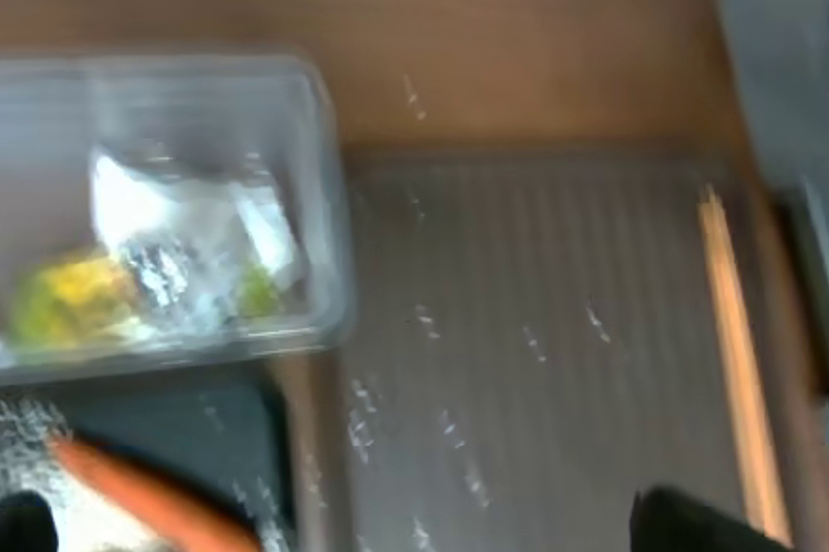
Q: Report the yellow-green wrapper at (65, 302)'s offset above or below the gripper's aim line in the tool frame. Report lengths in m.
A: In the tool frame, the vertical correction needed to align with the yellow-green wrapper at (65, 302) is 0.070 meters down.
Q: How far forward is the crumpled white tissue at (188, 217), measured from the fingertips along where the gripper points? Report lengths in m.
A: 0.267 meters from the fingertips.
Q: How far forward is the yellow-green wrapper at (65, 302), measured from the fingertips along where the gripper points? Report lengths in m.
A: 0.220 meters from the fingertips.
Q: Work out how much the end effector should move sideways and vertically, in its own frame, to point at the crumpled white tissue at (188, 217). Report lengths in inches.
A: It's 3.5 inches to the left and 1.5 inches down in the gripper's frame.
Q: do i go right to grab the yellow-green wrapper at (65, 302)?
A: No
